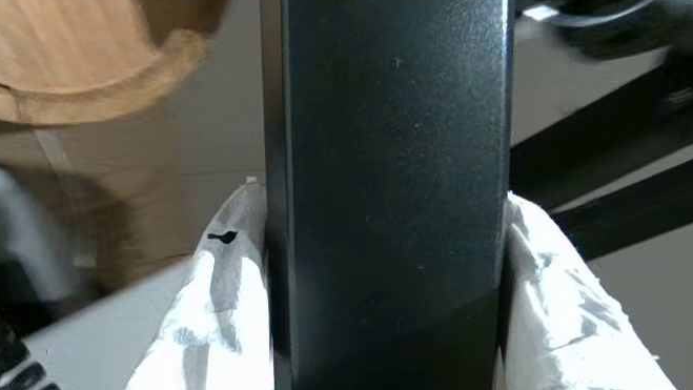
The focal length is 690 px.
Can you tell how far the point at 390,167 is from the camera, in inches? Roughly 4.1 inches.
Can you tell how far the phone handset at 388,116 is from the camera, in inches? Roughly 4.1 inches.
Can you tell how far the point at 235,223 is from the camera, in inches? Roughly 4.6 inches.
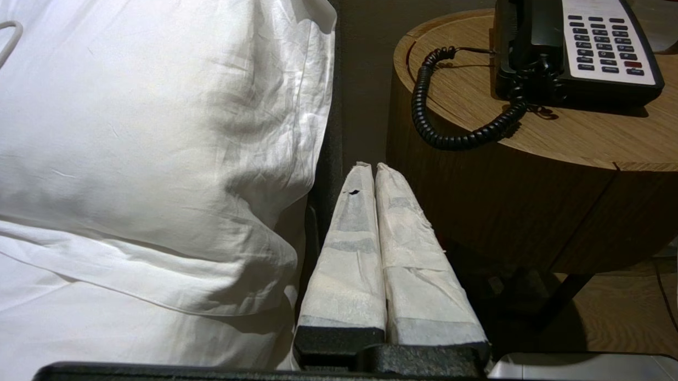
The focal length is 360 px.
Can you tell how far the phone handset at 527,34 is from the camera, in inches? Roughly 14.1 inches.
Can you tell how far the white pillow at 152,129 is from the camera, in inches? Roughly 10.5 inches.
Can you tell how far the point at 526,171 is from the camera, in inches? Roughly 13.2 inches.
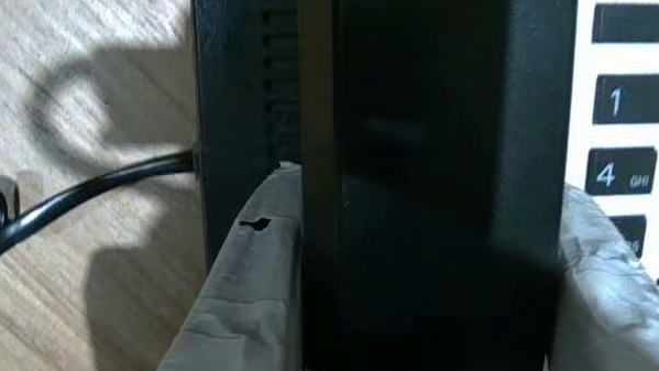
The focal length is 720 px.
Can you tell how far the point at 464,363 is from the camera, in inches? Roughly 4.7 inches.
Can you tell how far the phone handset at 439,97 is from the camera, in inches? Roughly 4.3 inches.
Can you tell how far the point at 167,316 is from the camera, in inches? Roughly 7.5 inches.
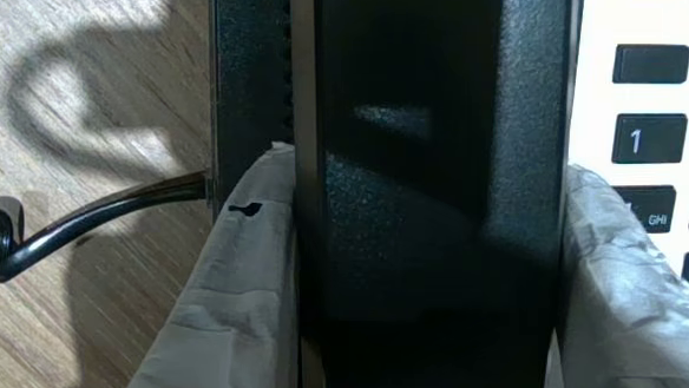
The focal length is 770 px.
Can you tell how far the handset at 444,73 is from the camera, in inches? Roughly 4.4 inches.
Can you tell how far the point at 420,291 is from the camera, in inches? Roughly 4.7 inches.
Can you tell how far the point at 597,346 is from the camera, in inches? Roughly 4.0 inches.
